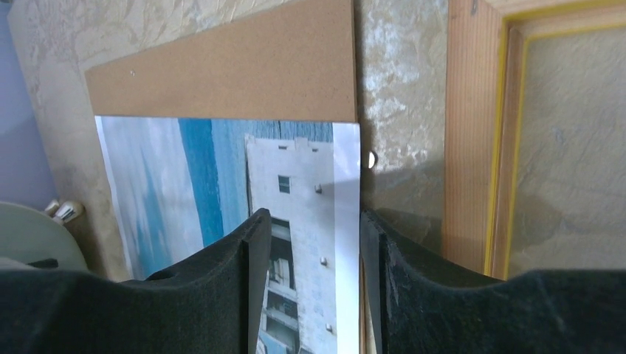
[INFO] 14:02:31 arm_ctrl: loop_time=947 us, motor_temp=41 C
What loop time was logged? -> 947 us
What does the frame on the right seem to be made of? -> Wood
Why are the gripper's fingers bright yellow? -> The gripper's fingers are black, not bright yellow.
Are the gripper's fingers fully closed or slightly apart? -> Slightly apart
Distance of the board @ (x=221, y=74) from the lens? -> 19.2 cm
